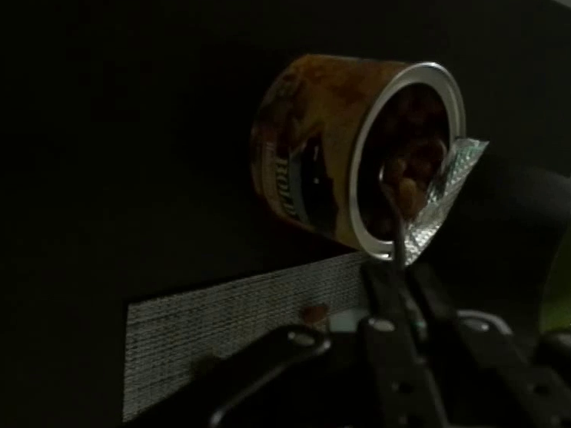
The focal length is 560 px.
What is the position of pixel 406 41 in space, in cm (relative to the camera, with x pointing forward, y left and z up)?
(31.7, -6.7, 9.5)

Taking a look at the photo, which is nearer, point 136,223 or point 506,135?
point 136,223

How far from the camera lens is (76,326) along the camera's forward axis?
0.708ft

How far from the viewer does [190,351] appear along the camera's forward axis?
0.850 feet

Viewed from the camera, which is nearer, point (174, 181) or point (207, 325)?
point (174, 181)

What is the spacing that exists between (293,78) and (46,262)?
123 mm

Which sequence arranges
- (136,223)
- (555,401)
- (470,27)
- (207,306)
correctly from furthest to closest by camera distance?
(470,27) > (207,306) > (136,223) > (555,401)

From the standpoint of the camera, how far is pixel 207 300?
0.845 feet

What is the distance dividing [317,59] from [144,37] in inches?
2.96

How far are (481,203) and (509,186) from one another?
1.7 centimetres

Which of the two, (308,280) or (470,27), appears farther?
(470,27)

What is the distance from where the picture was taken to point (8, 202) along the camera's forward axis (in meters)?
0.187

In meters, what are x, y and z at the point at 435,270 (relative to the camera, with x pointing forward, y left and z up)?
(0.299, -0.080, -0.030)

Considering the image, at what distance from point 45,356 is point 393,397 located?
16.1 cm

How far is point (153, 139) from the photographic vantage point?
220 mm

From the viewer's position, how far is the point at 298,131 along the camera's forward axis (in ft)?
0.747

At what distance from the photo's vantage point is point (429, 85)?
0.741 feet

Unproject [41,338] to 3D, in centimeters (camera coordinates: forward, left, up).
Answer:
(20.7, 9.0, -4.6)

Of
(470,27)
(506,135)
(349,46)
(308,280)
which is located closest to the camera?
(349,46)

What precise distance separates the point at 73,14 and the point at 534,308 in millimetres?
234

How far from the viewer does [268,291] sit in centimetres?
28.6

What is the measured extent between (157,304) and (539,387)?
0.563 feet

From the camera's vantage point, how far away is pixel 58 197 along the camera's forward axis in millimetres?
199
